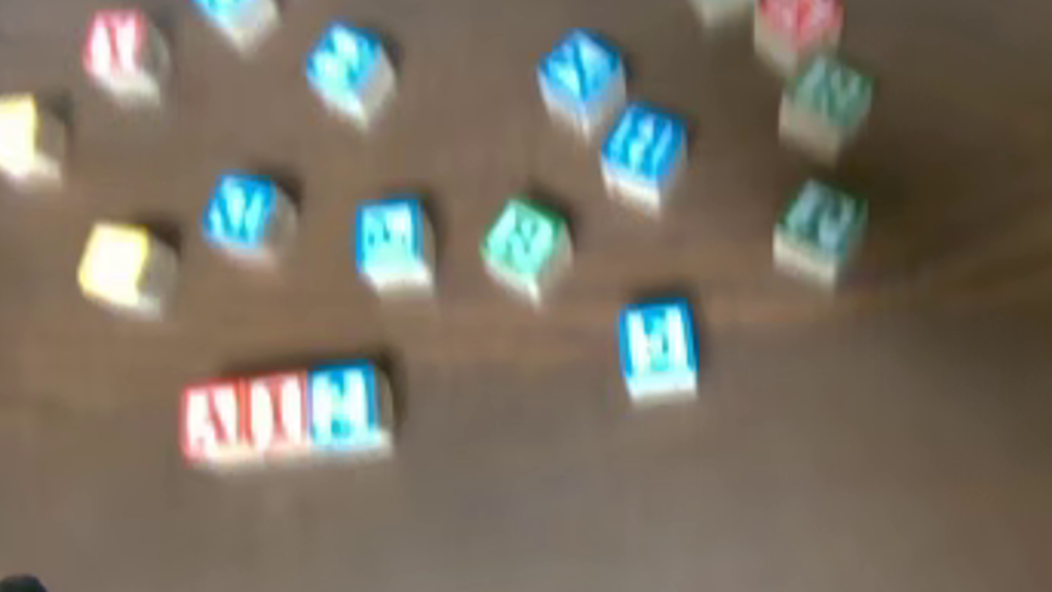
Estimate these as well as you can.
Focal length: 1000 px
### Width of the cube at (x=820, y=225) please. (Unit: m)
0.033 m

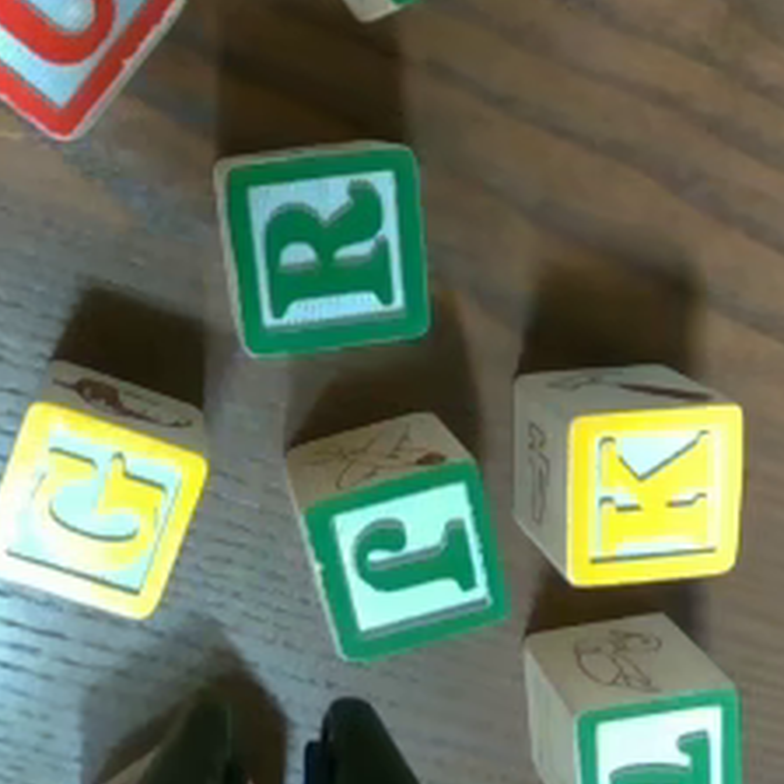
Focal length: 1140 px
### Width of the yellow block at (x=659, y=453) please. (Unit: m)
0.030 m

